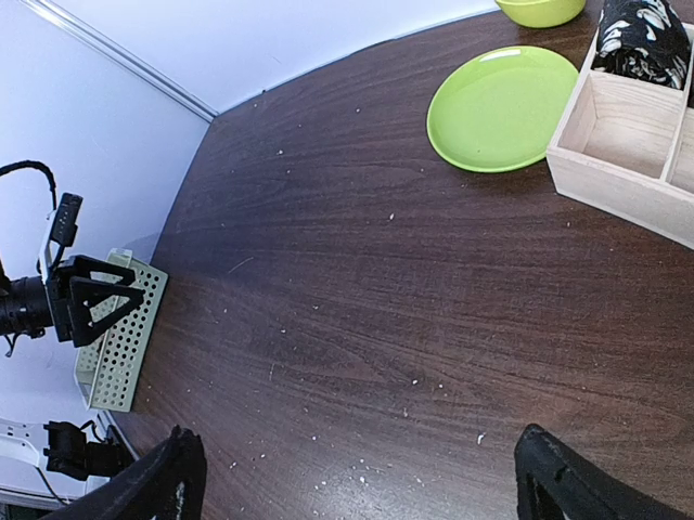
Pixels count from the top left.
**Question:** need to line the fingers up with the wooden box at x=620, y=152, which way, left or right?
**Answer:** right

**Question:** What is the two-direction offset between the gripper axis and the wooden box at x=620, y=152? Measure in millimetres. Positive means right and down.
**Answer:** 200, -72

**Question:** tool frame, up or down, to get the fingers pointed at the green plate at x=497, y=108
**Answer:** up

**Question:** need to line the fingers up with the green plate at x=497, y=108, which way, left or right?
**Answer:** right

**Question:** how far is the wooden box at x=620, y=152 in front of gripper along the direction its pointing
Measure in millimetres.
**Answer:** 170

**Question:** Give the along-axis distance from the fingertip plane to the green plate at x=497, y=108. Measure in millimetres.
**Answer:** 268

